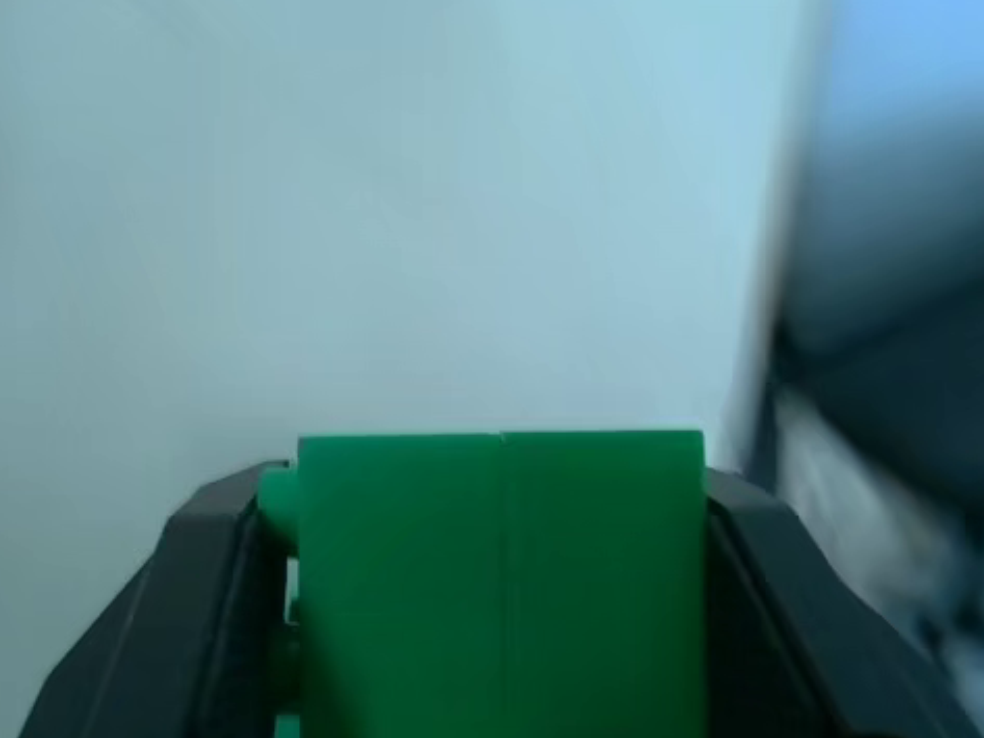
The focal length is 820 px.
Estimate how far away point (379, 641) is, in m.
0.08
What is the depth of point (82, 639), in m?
0.07
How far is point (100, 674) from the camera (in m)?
0.06
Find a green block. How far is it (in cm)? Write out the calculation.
Position in the image: (500, 587)
Endpoints: (299, 605), (699, 600)
Apparent size = sqrt((699 - 299)^2 + (605 - 600)^2) = 400 px
Real size ≈ 3.8 cm
Distance = focal length * real size / apparent size = 820 * 3.8 / 400 = 7.8 cm
